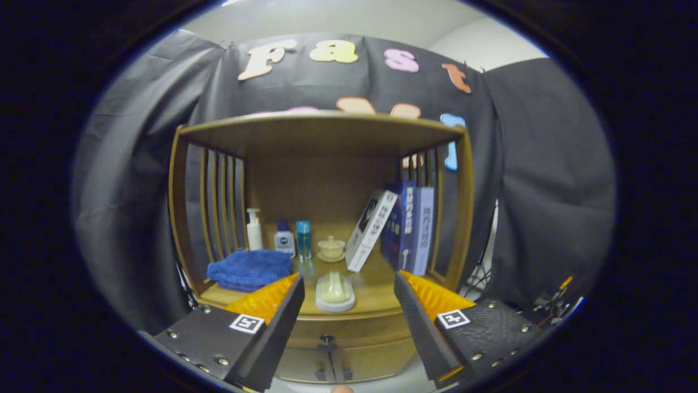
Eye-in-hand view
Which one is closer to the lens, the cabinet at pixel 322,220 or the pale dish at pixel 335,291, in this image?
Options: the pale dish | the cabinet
the pale dish
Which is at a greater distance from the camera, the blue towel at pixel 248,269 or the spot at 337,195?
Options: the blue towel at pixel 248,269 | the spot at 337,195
the spot at 337,195
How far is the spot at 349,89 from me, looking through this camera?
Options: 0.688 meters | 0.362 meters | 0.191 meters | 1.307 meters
0.688 meters
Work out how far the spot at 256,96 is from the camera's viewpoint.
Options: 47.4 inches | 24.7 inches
24.7 inches
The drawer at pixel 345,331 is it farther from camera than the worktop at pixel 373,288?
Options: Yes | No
No
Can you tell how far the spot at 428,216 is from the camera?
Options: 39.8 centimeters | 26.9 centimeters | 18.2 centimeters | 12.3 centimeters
39.8 centimeters
